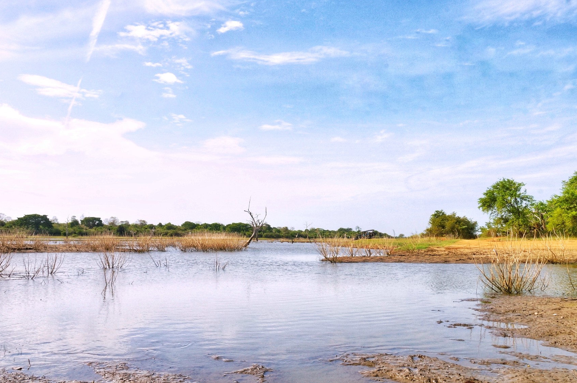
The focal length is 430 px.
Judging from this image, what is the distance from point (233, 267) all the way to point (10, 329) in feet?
49.8

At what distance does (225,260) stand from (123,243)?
15582 mm

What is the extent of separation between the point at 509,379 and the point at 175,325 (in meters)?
5.81

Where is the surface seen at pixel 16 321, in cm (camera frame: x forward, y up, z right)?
(851, -259, -544)

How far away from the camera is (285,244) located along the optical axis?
67441mm

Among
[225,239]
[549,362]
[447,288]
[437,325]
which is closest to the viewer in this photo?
[549,362]

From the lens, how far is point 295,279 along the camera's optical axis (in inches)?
682

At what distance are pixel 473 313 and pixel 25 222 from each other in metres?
69.0

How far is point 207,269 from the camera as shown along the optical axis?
20888mm

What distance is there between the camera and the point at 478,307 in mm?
10370

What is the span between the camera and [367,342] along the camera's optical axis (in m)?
6.97

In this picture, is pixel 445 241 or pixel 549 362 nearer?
pixel 549 362

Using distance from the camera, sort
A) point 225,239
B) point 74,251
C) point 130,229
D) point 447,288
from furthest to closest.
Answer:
1. point 130,229
2. point 225,239
3. point 74,251
4. point 447,288

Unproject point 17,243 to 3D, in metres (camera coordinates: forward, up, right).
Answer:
(27.69, -3.40, -17.53)

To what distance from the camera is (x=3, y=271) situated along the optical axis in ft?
59.0

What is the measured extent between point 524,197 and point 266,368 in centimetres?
5094

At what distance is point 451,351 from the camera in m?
6.27

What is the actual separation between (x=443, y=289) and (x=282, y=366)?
9731mm

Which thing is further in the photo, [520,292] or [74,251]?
[74,251]

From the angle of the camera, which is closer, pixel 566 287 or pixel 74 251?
pixel 566 287

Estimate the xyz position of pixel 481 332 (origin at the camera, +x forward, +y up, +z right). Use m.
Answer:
(7.54, -2.51, 3.43)

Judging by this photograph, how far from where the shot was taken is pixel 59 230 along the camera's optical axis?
6650 cm

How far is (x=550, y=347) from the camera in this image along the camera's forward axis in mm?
6479
